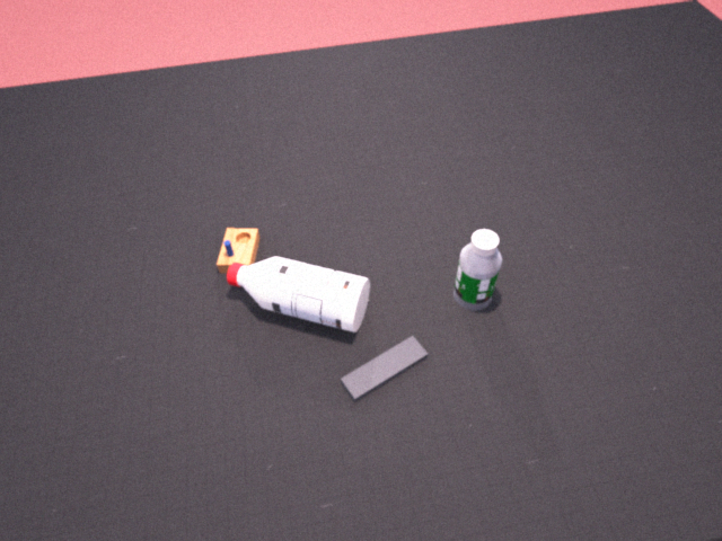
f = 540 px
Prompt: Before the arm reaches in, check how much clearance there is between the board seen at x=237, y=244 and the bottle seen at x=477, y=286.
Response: 274 mm

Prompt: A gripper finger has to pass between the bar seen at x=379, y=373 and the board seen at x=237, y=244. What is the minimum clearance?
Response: 206 mm

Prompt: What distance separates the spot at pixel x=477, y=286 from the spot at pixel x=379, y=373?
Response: 158 mm

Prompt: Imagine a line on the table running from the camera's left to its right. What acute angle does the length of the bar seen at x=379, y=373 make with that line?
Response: 33°

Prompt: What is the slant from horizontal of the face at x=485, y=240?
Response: 0°

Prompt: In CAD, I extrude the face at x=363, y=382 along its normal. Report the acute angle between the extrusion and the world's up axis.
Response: 0°

